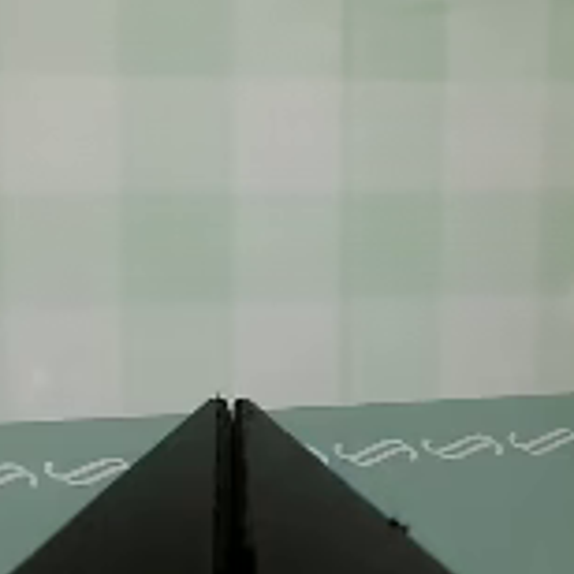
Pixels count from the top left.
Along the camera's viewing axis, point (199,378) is 0.31 metres out.
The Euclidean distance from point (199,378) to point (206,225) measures 0.05 metres.
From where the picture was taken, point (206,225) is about 0.31 metres away.
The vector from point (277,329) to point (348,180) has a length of 0.06 metres.
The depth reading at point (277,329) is 0.32 metres.
